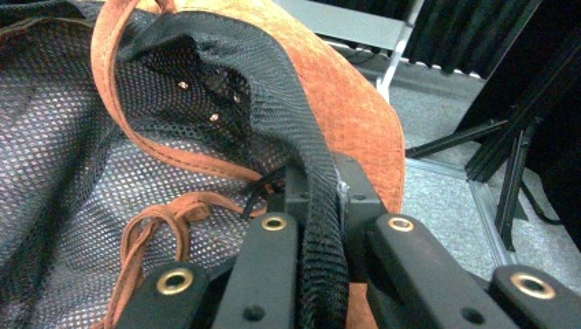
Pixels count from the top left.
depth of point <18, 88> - 5.8 inches
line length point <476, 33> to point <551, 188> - 46.5 inches
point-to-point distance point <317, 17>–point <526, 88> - 38.6 inches
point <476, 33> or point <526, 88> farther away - Point <476, 33>
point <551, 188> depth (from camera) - 43.5 inches
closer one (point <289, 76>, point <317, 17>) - Point <289, 76>
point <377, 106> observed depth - 5.6 inches
